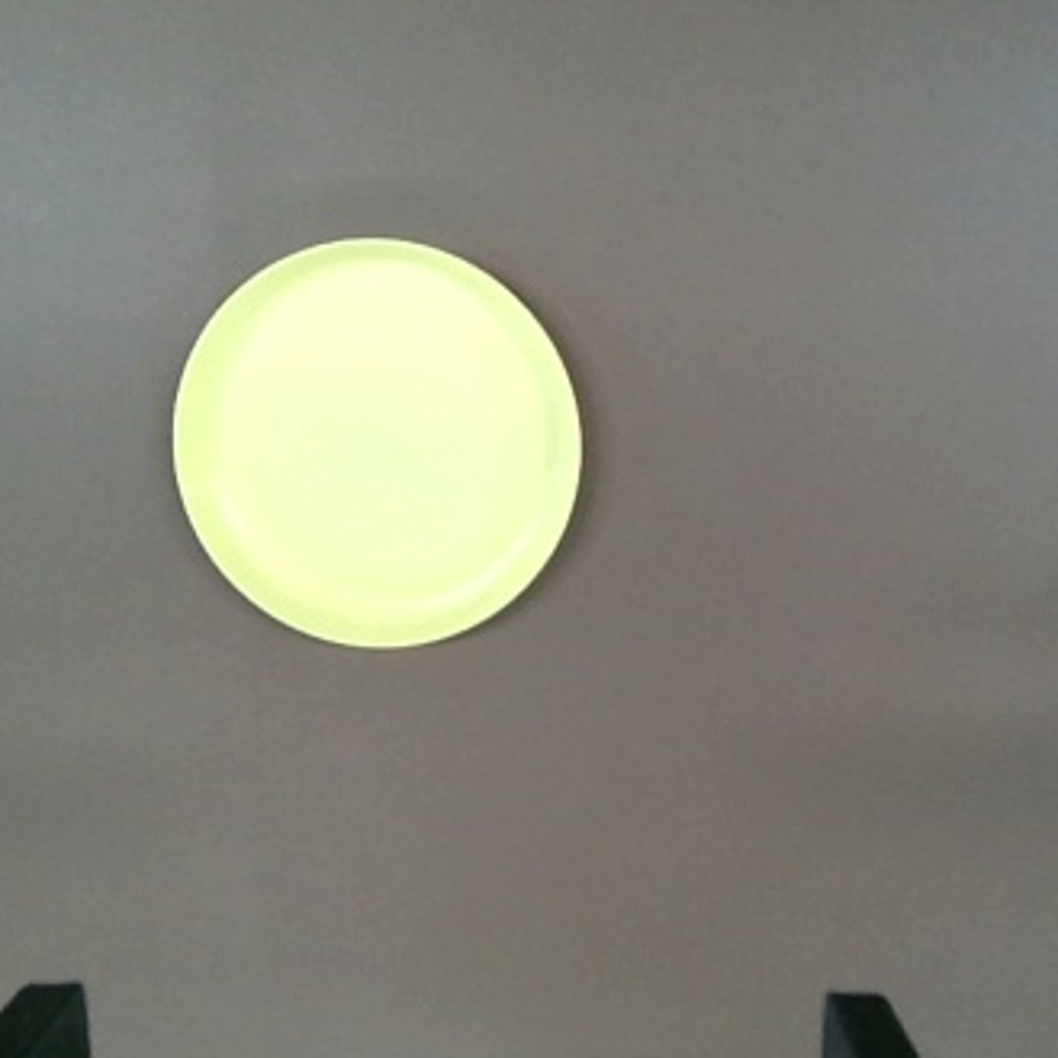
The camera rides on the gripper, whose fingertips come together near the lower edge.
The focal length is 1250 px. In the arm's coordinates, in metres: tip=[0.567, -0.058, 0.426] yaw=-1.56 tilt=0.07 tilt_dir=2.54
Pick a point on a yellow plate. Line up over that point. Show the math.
Yellow plate: at (374, 413)
Where the gripper would land: (553, 547)
Error right in the picture ≈ -0.082 m
Error up in the picture ≈ 0.062 m
Picture right, in the arm's axes = (cos(yaw), sin(yaw)) = (cos(-1.56), sin(-1.56)) = (0.011, -1.000)
Picture up, in the arm's axes = (-sin(yaw), cos(yaw)) = (1.000, 0.011)
Move = error right × picture right + error up × picture up = -0.082 × (0.011, -1.000) + 0.062 × (1.000, 0.011) = (0.061, 0.083) m
Goal = tip + move = (0.567, -0.058) + (0.061, 0.083) = (0.628, 0.025) m
Distance to move = √(0.061² + 0.083²) = 0.103 m
Lined up to begin with (within 0.02 m)? 0.103 ≥ 0.02, so no
